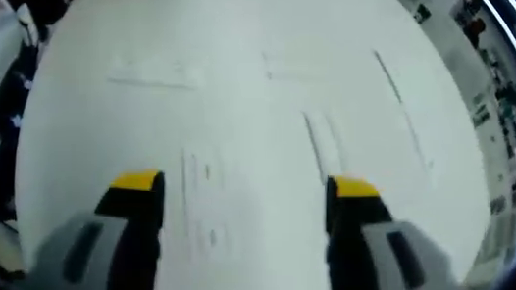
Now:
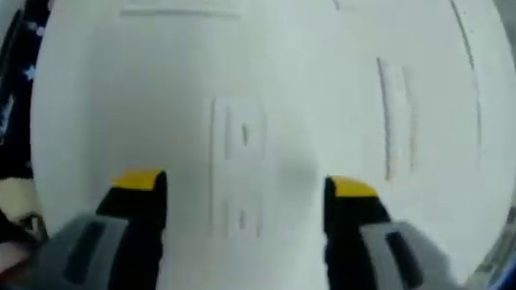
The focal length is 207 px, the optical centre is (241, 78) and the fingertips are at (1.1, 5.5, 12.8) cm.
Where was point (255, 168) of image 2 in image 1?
[218, 197]
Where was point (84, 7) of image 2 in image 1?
[70, 68]
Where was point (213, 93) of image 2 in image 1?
[181, 144]
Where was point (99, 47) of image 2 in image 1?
[83, 107]
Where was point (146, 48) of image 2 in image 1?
[125, 109]
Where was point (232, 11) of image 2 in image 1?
[191, 84]
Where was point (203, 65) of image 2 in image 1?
[172, 124]
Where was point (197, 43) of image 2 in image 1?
[166, 107]
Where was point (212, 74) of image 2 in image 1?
[179, 131]
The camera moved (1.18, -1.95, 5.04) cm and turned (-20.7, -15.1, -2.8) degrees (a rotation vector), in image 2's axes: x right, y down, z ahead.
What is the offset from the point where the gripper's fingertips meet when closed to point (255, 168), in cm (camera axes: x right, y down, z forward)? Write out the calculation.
Same point in image 1: (218, 197)
Lens distortion: too large to triangulate
Estimated depth ≈ 12.4 cm
Right of the camera ≈ 0.9 cm
Down from the camera ≈ 5.8 cm
Offset = (right, down, depth) - fingertips = (0.9, 5.8, 12.4) - (1.1, 5.5, 12.8) = (-0.2, 0.3, -0.4) cm
Between the fingers? yes
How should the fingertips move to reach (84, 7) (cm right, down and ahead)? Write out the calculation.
Same point in image 1: (70, 68)
Lens distortion: large, but it mostly cancels out here
Without the rotation = (70, 68) rotated by (20.7, 15.1, 2.8) degrees = (139, -11)
Shift in x = 139 - 84 = 55 px
Pixels from centre = 139 - 241 = -102 px
Depth = (focal length · move right - pixels from centre · move ahead) / shift = (207 · 1.18 - (-102) · 5.04) / 55 = (244.26 - (-514.08)) / 55 = 758.34 / 55 = 13.8 cm
Right of the camera ≈ -14.2 cm
Down from the camera ≈ -6.5 cm
Offset = (right, down, depth) - fingertips = (-14.2, -6.5, 13.8) - (1.1, 5.5, 12.8) = (-15.3, -12.0, 1.0) cm
Between the fingers? no
